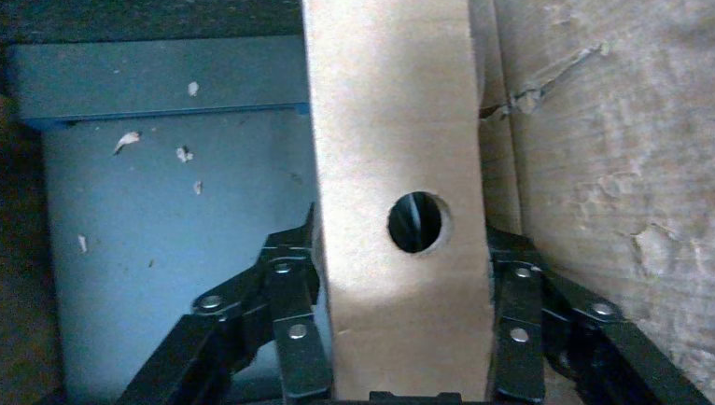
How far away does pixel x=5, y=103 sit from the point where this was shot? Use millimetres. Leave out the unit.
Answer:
229
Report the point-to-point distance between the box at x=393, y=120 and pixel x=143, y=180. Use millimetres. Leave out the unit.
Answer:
186
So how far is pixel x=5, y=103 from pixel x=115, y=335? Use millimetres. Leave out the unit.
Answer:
143
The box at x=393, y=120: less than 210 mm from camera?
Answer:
Yes
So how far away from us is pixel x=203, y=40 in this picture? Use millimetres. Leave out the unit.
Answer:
229
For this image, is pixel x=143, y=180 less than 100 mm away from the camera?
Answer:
No
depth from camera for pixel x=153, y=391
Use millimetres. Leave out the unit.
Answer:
78
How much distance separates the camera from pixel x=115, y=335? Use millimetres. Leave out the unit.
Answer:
243
